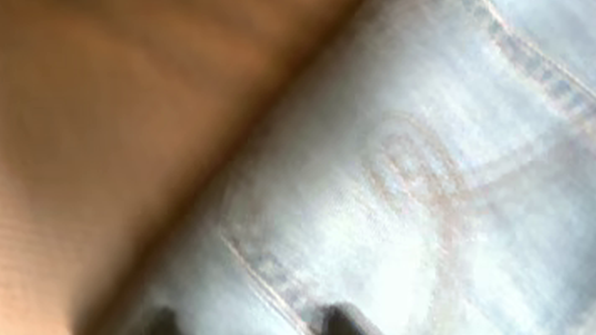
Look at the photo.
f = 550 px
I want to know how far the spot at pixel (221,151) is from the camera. 19.4 cm
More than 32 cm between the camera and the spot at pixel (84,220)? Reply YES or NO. NO
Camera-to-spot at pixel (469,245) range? 26.1 cm
